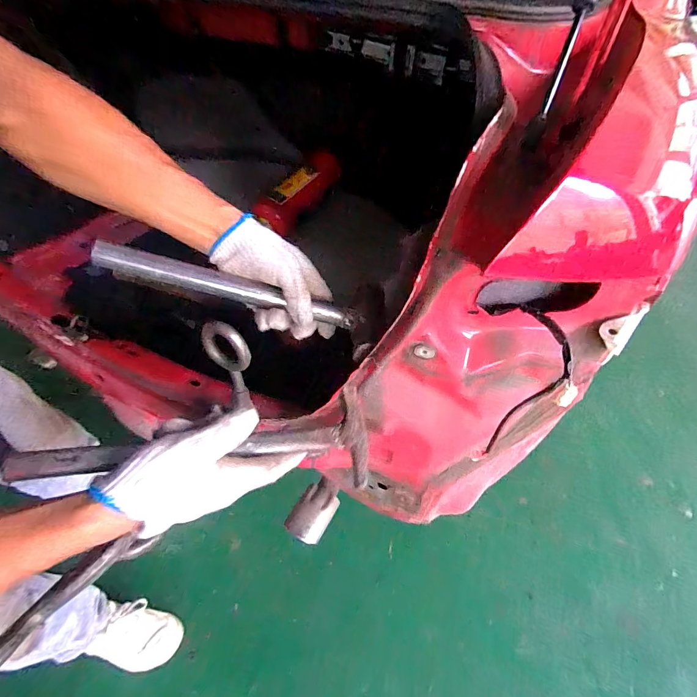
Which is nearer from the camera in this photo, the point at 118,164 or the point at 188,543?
the point at 118,164

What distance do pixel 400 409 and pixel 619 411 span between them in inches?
45.57

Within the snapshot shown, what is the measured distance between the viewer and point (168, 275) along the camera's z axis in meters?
0.384

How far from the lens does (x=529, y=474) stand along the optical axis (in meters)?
1.121

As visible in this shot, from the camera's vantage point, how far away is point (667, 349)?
138.0 cm

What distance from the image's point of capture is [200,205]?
0.378 metres

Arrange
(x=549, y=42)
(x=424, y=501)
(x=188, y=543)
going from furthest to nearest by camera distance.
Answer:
(x=188, y=543) → (x=424, y=501) → (x=549, y=42)

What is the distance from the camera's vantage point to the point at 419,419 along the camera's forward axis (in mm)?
461

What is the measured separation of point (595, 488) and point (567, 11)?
1162mm

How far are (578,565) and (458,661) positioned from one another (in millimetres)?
401

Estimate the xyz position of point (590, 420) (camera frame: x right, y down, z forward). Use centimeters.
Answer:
(79.6, 23.8, 120.4)

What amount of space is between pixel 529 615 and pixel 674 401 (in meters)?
0.903

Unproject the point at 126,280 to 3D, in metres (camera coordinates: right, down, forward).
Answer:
(-0.568, -0.174, 0.938)

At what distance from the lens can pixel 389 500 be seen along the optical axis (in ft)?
2.106

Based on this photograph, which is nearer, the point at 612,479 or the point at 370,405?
the point at 370,405

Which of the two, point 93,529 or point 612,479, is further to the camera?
point 612,479

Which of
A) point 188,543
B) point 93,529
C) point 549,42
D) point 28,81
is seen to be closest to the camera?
point 93,529

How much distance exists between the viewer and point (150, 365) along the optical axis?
58.1 cm

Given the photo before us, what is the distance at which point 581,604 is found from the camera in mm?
889

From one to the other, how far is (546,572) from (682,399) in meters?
0.815

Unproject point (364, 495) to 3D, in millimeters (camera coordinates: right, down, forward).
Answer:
(31, 278, 693)

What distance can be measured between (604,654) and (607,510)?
36.8cm

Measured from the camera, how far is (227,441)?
0.315m
